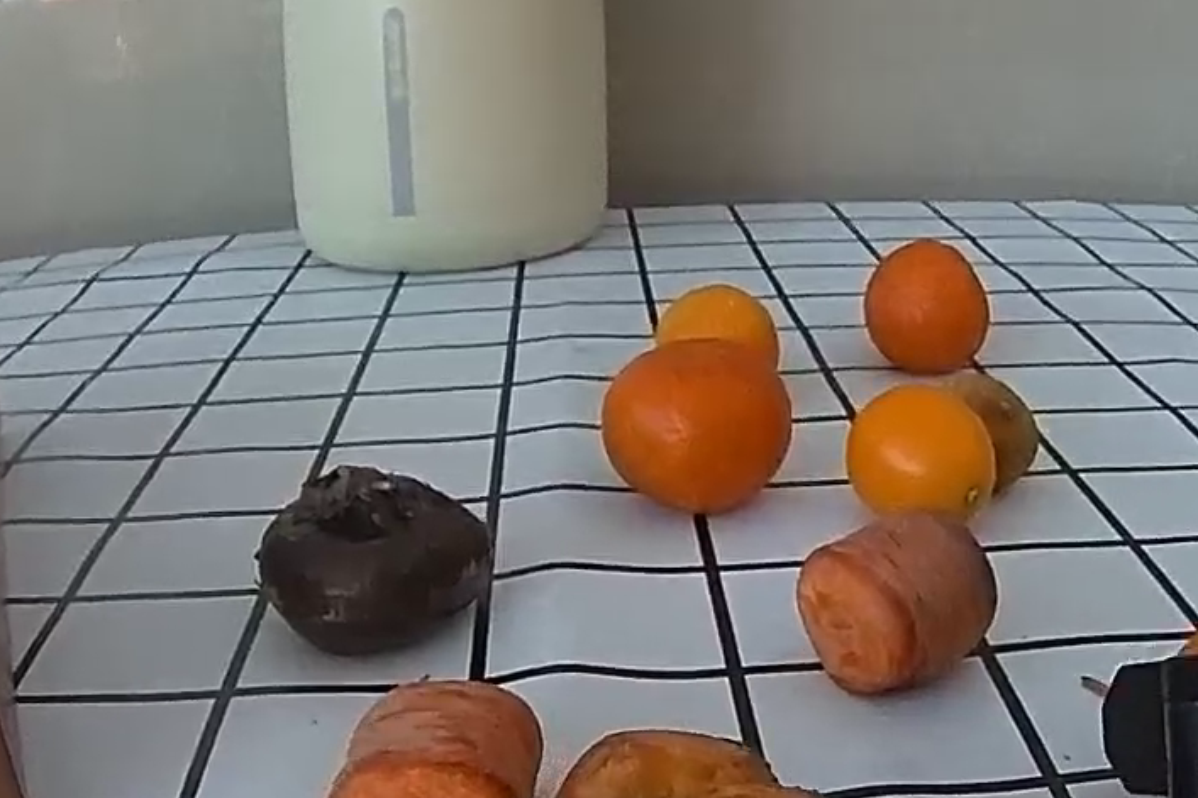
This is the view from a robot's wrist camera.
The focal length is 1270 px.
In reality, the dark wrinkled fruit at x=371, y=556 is 37 millimeters wide.
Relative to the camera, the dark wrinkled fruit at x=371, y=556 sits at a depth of 222 millimeters.
